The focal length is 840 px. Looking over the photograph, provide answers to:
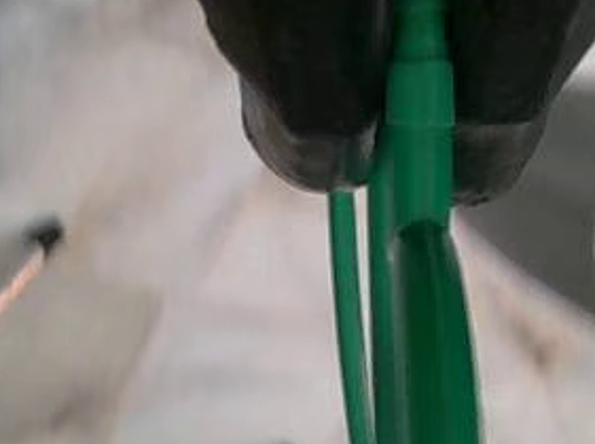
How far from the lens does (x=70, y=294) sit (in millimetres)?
884

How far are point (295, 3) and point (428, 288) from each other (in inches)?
0.97

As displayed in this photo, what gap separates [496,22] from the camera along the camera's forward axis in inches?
2.53

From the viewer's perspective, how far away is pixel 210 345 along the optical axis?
96.7 centimetres

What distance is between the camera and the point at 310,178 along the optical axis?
0.085 metres

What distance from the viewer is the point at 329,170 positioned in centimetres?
8.1

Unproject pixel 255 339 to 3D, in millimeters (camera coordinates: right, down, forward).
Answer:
(-47, 136, 978)

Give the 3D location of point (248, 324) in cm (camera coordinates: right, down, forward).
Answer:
(-5.3, 11.7, 96.3)

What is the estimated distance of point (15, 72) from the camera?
759 mm

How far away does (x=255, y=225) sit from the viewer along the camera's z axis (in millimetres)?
894

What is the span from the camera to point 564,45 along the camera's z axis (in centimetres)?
6.6

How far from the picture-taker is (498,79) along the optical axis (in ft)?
0.226

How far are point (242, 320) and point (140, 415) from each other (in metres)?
0.174

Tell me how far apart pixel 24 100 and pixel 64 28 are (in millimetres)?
77

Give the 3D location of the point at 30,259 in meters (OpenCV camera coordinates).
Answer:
(-0.262, 0.037, 0.843)
